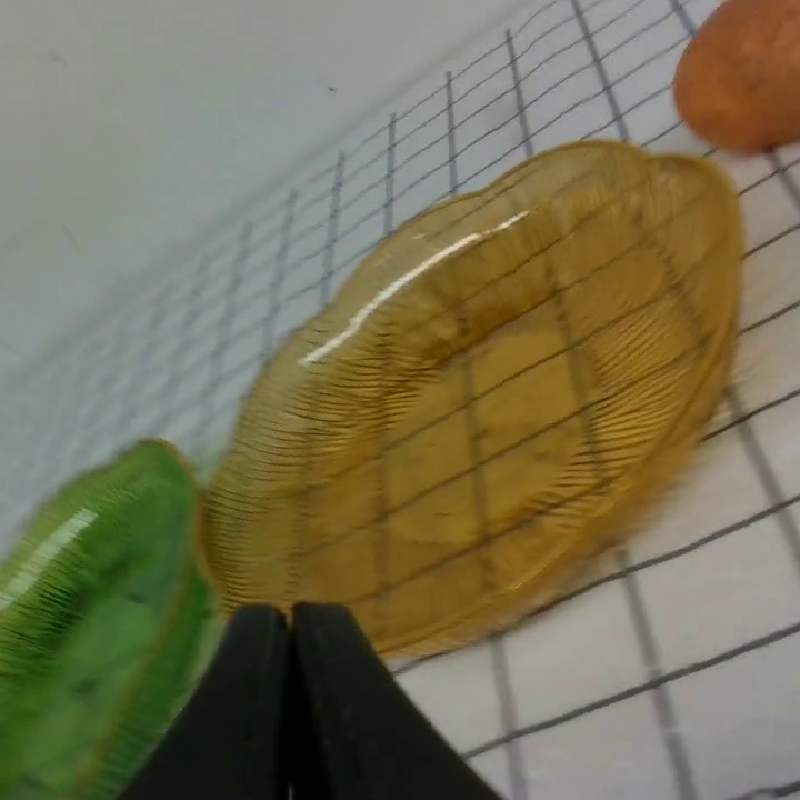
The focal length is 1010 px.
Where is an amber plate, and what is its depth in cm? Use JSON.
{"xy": [475, 412], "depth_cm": 41.6}
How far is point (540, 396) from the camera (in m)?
0.392
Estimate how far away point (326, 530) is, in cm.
43.5
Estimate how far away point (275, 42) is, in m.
0.731
